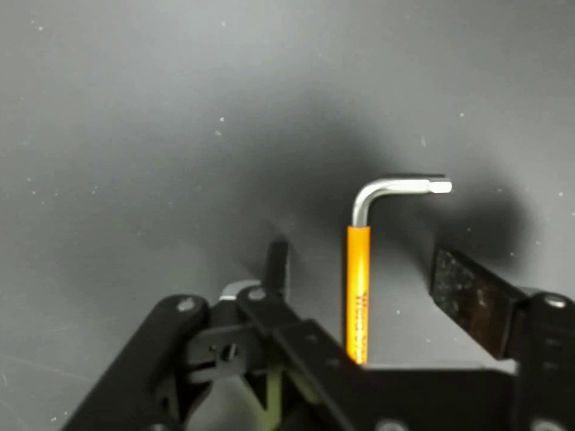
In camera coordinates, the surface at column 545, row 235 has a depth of 16.1 cm.
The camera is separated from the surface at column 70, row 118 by 15.8 cm.
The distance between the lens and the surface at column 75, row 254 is 17.1 cm.
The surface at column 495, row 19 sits 14.3 cm from the camera.
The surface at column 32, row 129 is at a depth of 15.9 cm.
